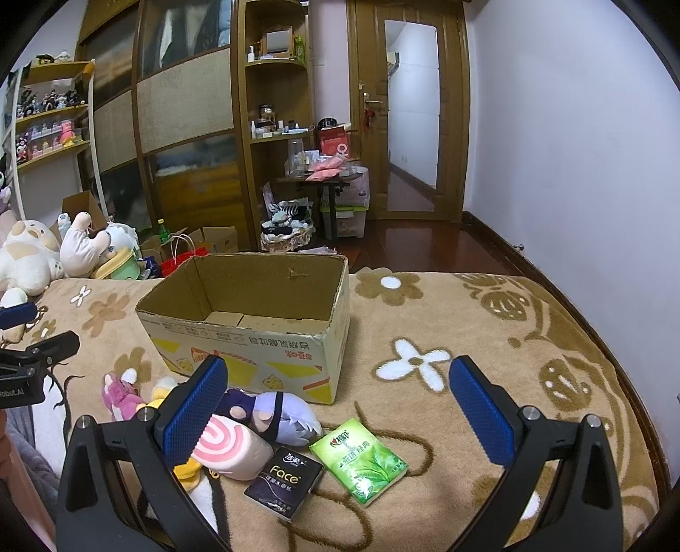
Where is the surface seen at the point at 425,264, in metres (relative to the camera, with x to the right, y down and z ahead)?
(0.502, -0.102, 1.470)

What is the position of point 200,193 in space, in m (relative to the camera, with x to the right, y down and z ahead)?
(-0.822, -0.525, 1.340)

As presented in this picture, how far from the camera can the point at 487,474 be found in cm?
17.3

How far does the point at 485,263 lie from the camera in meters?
1.47

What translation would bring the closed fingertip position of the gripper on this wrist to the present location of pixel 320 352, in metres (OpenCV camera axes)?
(-0.018, 0.025, 0.093)

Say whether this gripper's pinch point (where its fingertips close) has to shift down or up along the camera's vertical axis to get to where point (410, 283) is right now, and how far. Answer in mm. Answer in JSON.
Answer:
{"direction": "up", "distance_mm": 33}

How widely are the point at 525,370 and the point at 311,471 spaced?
11.25 inches

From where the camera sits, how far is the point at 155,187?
1270 millimetres

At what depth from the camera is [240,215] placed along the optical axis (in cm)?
140.4

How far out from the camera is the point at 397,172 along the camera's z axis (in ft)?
6.12

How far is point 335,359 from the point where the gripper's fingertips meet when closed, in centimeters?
14.5

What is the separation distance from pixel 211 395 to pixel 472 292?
1.450ft

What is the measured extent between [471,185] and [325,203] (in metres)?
1.23

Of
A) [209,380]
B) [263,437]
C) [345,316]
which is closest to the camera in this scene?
[209,380]

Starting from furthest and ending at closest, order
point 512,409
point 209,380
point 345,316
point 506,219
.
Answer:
point 506,219 → point 345,316 → point 209,380 → point 512,409

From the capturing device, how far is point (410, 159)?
180.4cm

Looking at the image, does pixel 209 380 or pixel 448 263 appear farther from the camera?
pixel 448 263

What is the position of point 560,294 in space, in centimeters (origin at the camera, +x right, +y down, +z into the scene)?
(109.8, 6.1, 96.0)

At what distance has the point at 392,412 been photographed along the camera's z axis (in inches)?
10.04

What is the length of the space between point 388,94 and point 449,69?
0.55 m

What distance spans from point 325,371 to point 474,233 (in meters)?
1.98

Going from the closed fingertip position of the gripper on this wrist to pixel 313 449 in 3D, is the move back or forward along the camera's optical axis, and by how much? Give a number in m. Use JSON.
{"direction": "forward", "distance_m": 0.069}

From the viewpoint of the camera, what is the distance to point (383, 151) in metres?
1.73

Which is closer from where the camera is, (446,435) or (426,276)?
(446,435)

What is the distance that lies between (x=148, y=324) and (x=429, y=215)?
2099 mm

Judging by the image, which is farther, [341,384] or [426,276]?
[426,276]

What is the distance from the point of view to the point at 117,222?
138.3 cm
